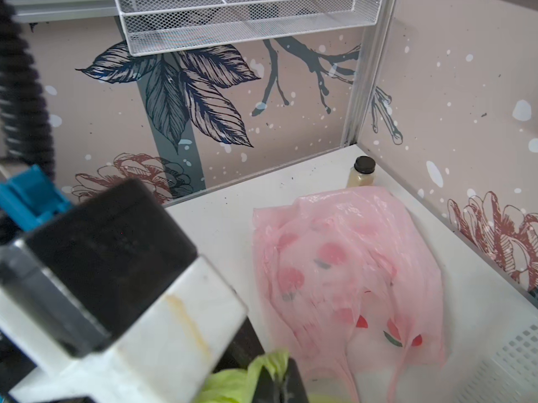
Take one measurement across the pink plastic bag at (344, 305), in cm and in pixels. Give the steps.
Physical size ~ 30.0 cm
Edges: (266, 318), (441, 290)
Size in pixels = sqrt((441 - 266)**2 + (318 - 290)**2) = 177 px
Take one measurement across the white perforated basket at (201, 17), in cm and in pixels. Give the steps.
Physical size ~ 45.2 cm
Edges: (120, 21), (379, 8)
Size in pixels = sqrt((379 - 120)**2 + (21 - 8)**2) = 259 px
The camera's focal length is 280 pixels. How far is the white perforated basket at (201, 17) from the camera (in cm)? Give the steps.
Depth = focal length * physical size / size in pixels = 280 * 45.2 / 259 = 48.9 cm
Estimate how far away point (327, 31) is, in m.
0.633
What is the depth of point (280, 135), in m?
0.754
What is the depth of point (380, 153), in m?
0.804
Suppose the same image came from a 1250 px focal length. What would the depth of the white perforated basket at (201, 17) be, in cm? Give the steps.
Depth = focal length * physical size / size in pixels = 1250 * 45.2 / 259 = 218.1 cm
